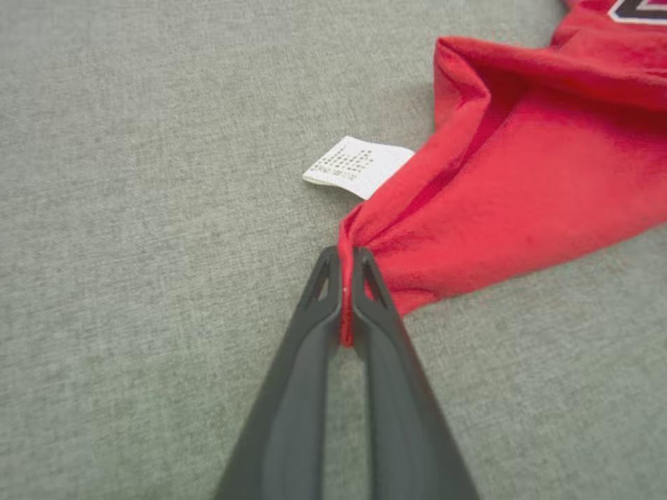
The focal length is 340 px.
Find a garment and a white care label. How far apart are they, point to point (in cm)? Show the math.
Garment: at (597, 127), depth ~ 12.8 cm
White care label: at (359, 164), depth ~ 12.3 cm
Difference across the image ~ 9.3 cm
Depth difference = 12.8 - 12.3 = 0.5 cm
Distance = sqrt(difference across the image**2 + depth difference**2) = sqrt(9.3**2 + 0.5**2) = 9.3 cm
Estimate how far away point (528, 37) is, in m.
0.176
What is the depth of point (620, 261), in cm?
12.5
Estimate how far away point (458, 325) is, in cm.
11.0
